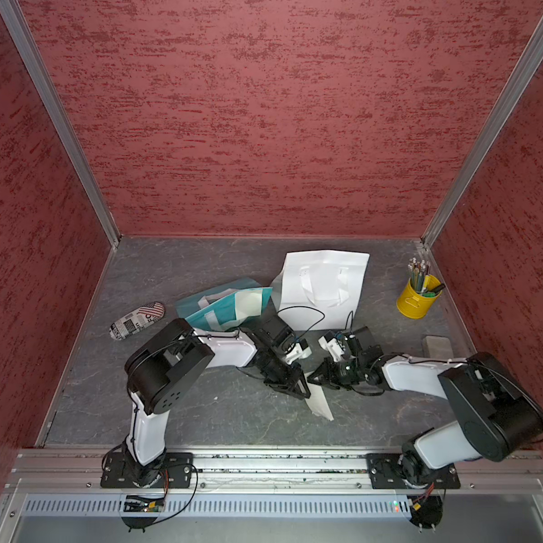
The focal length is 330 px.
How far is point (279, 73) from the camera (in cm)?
81.6
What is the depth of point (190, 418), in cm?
83.2
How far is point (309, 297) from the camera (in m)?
0.907
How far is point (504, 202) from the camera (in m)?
0.897
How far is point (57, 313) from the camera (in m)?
0.920
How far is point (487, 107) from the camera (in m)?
0.896
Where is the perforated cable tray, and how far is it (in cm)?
(31, 506), 71.5 cm
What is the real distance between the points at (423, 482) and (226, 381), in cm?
50.1
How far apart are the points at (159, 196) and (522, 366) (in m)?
1.162
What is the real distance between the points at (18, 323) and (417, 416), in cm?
100.7
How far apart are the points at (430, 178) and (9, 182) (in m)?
1.170
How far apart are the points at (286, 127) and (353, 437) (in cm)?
83.6
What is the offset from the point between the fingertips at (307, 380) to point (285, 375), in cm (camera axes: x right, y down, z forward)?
-6.8, -4.3, -9.5
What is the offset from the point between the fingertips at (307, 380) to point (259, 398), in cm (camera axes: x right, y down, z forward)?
-13.1, 4.0, -2.3
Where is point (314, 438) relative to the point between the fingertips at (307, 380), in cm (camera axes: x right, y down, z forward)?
0.4, 11.4, -8.4
